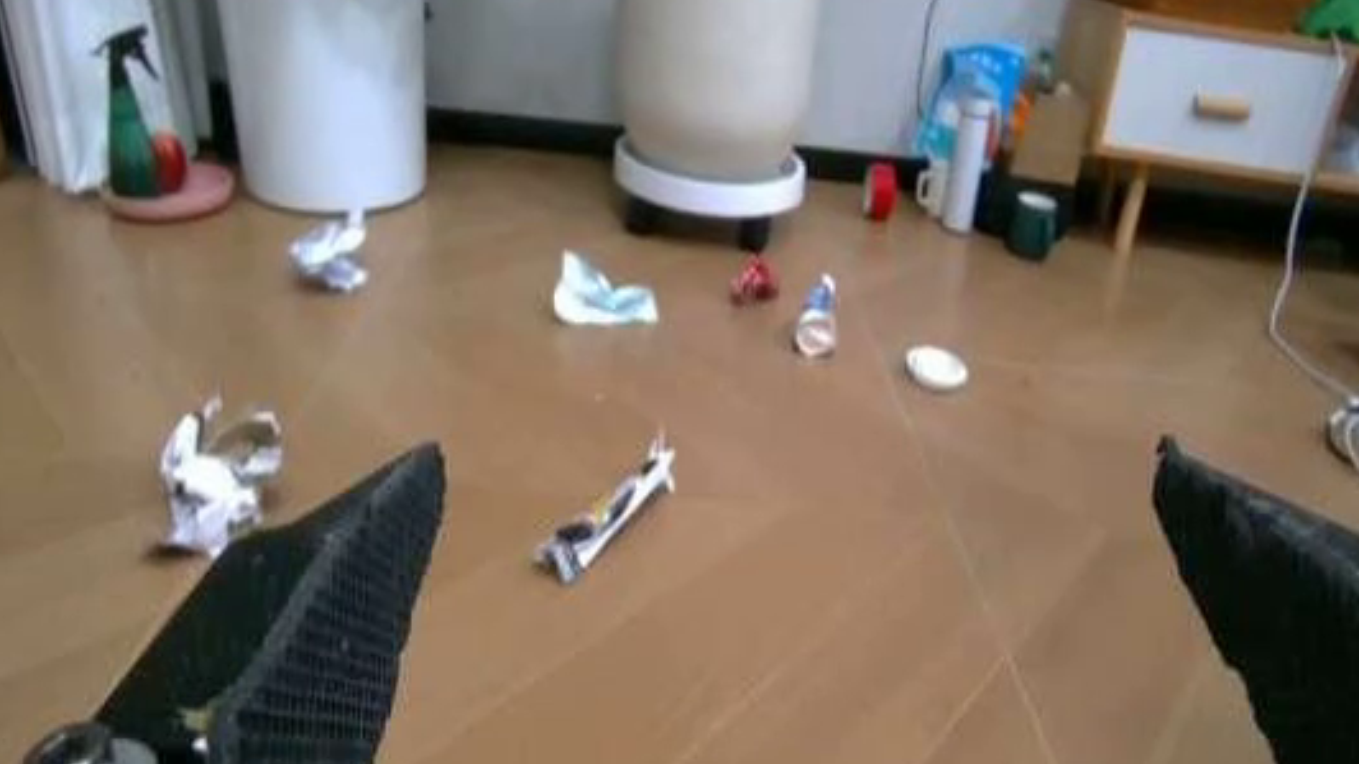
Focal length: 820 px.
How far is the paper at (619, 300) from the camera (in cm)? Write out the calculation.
Real size ~ 15.6 cm
Edge pixels: (558, 285), (655, 310)
Size in pixels = sqrt((655 - 558)**2 + (310 - 285)**2) = 100 px
Depth = focal length * real size / size in pixels = 820 * 15.6 / 100 = 127.9 cm
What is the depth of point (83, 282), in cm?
123.9
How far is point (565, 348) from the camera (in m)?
1.23
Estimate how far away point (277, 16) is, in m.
1.41
